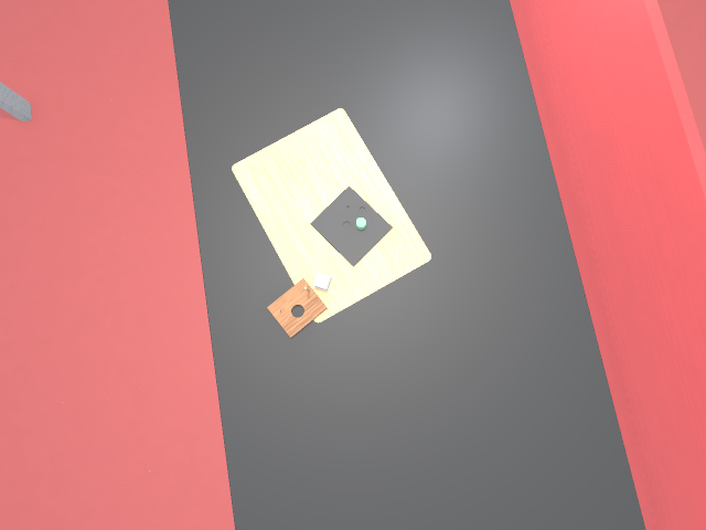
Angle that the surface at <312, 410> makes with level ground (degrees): 0 deg
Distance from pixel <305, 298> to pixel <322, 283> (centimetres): 5 centimeters
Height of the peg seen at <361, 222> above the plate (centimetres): 2 centimeters
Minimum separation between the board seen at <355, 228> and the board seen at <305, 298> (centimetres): 10 centimeters
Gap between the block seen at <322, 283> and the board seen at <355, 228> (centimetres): 5 centimeters
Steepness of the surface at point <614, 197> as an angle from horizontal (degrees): 90 deg
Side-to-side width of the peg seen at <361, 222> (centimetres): 2 centimeters
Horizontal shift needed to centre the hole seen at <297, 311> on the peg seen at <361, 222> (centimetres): 24 centimeters
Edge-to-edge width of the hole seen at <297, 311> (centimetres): 3 centimeters
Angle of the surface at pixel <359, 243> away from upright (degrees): 90 deg
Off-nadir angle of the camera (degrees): 9 deg
